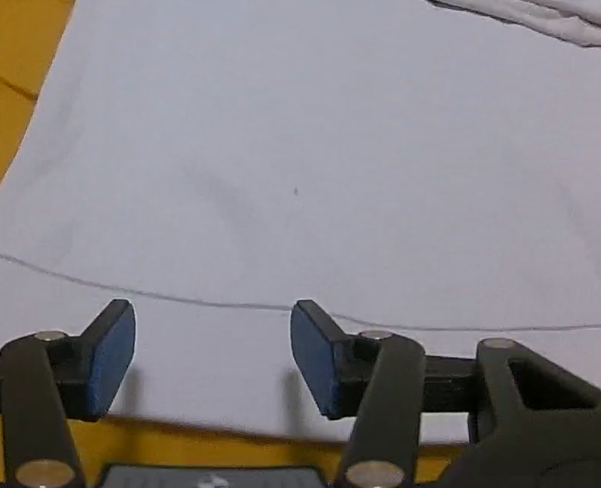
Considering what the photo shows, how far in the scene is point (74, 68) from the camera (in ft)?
1.010

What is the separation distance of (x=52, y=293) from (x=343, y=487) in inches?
7.64

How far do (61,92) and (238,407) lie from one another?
205mm

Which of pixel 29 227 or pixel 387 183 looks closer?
pixel 29 227

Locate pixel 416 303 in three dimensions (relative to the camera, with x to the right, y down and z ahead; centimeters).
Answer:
(5.5, 2.9, 26.3)

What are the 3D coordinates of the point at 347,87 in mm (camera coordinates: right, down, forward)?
(30, -93, 332)

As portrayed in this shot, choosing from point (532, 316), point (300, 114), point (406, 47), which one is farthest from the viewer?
point (406, 47)

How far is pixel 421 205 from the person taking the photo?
29.8cm

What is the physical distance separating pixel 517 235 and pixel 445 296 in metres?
0.064

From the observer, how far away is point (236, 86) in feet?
1.043

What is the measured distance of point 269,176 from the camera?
0.950 ft

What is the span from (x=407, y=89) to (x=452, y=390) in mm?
272

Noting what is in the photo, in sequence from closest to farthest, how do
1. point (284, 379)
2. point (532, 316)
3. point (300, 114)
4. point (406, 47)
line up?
point (284, 379), point (532, 316), point (300, 114), point (406, 47)

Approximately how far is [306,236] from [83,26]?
0.206 meters

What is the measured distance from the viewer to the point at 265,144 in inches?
11.84

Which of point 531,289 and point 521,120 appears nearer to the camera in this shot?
point 531,289

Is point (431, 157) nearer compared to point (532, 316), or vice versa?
point (532, 316)

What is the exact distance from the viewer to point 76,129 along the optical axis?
283 mm

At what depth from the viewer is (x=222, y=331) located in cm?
23.5

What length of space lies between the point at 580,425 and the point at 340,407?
0.052 meters

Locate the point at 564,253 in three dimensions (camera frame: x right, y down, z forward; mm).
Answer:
(150, 9, 296)

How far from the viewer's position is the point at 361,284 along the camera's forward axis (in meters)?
0.265

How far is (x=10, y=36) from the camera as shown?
1.085 ft
